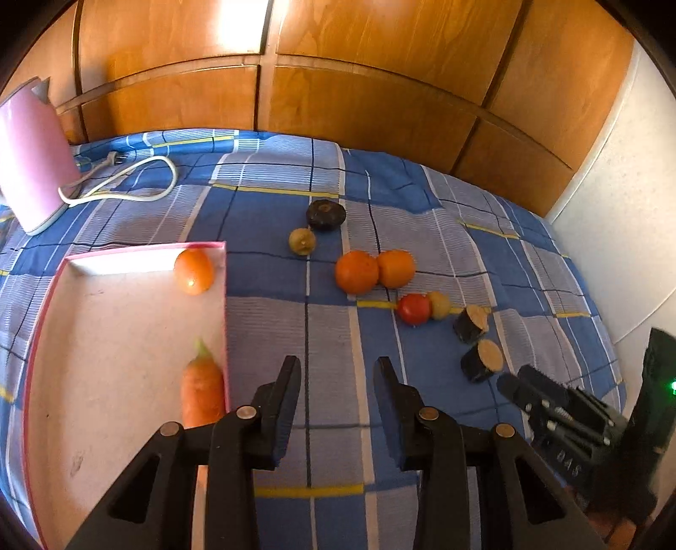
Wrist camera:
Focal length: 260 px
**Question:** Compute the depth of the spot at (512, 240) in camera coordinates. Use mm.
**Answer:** 375

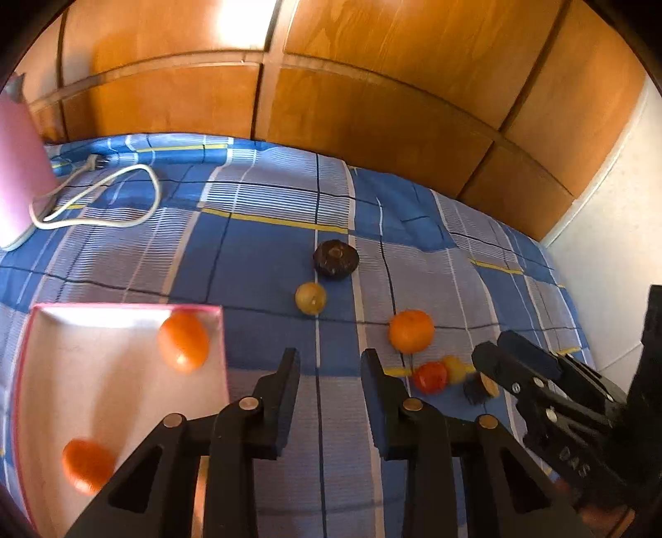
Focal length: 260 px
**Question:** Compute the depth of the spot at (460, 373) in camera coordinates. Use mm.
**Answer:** 201

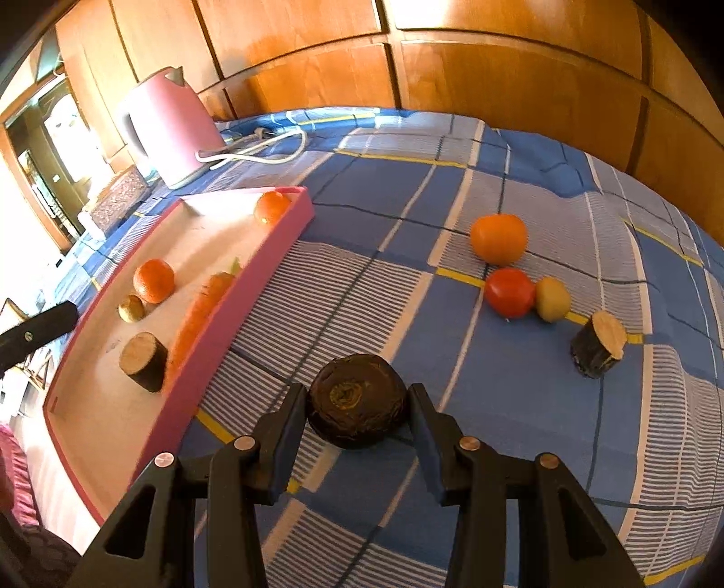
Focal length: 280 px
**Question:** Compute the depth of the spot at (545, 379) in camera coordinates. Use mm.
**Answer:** 124

